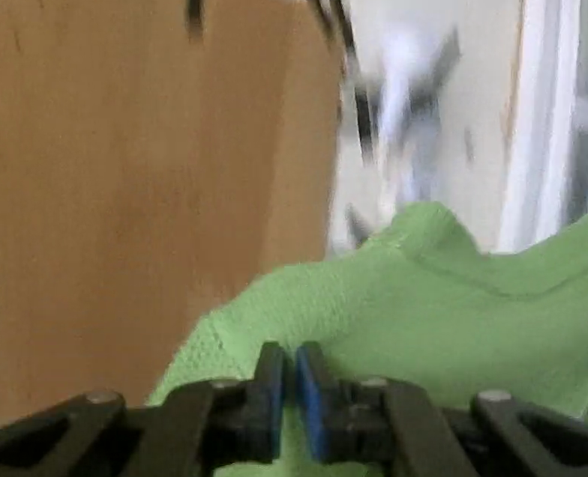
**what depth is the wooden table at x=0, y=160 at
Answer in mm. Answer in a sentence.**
In this image, the depth of the wooden table at x=0, y=160 is roughly 491 mm.

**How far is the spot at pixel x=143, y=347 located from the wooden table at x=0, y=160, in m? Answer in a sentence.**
The vector from the spot at pixel x=143, y=347 to the wooden table at x=0, y=160 has a length of 0.255 m.

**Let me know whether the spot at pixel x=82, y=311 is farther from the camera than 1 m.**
no

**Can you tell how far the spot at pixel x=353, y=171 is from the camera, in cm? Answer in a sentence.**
The camera sees the spot at pixel x=353, y=171 at a depth of 71.5 cm.

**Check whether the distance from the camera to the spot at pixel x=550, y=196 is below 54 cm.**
no

